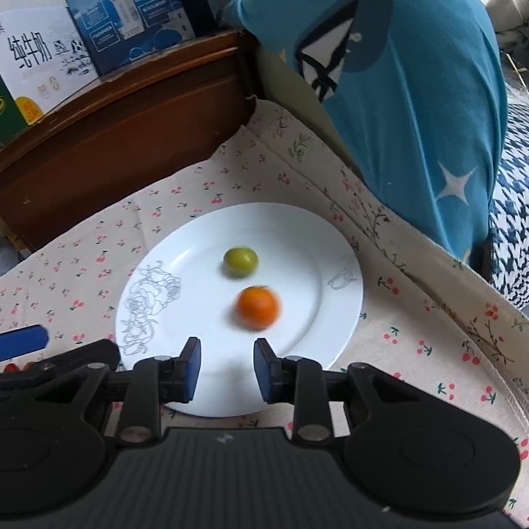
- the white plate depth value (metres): 0.263
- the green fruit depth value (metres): 0.246
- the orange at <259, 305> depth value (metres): 0.204
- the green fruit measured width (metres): 0.028
